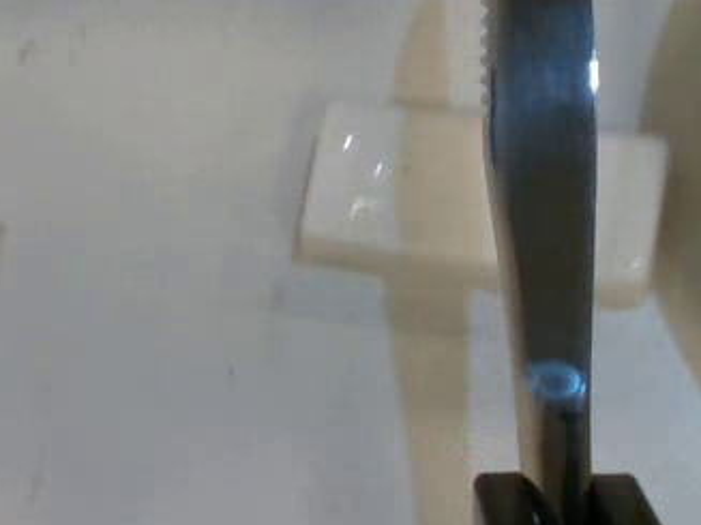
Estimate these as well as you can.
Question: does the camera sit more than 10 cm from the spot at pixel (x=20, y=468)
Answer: Yes

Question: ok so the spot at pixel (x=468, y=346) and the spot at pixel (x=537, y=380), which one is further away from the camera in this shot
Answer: The spot at pixel (x=468, y=346)

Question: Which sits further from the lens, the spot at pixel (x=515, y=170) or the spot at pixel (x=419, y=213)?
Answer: The spot at pixel (x=419, y=213)

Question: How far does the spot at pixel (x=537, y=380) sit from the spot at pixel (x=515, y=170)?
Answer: 2.8 cm

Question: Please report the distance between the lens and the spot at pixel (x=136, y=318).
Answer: 29.4 cm

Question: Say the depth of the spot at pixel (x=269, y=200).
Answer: 29.7 cm

